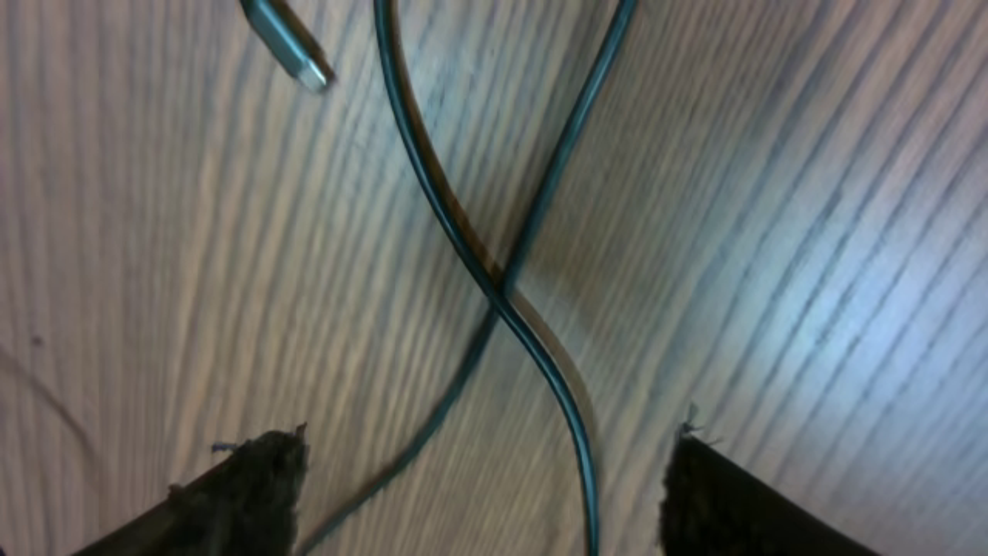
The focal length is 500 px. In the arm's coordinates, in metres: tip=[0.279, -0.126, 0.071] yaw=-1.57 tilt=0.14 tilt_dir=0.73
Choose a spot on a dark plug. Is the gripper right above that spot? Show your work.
Dark plug: pixel (311, 61)
Going straight down, the gripper lands at: (511, 306)
Gap right in the picture ≈ -0.063 m
Gap up in the picture ≈ 0.076 m
Picture right, in the arm's axes = (cos(yaw), sin(yaw)) = (cos(-1.57), sin(-1.57)) = (0.001, -1.000)
Picture up, in the arm's axes = (-sin(yaw), cos(yaw)) = (1.000, 0.001)
Move = gap right × picture right + gap up × picture up = -0.063 × (0.001, -1.000) + 0.076 × (1.000, 0.001) = (0.076, 0.063) m
Goal = tip + move = (0.279, -0.126) + (0.076, 0.063) = (0.355, -0.063) m
Distance to move = √(0.076² + 0.063²) = 0.099 m
Lined up (within 0.02 m)? 0.099 ≥ 0.02, so no
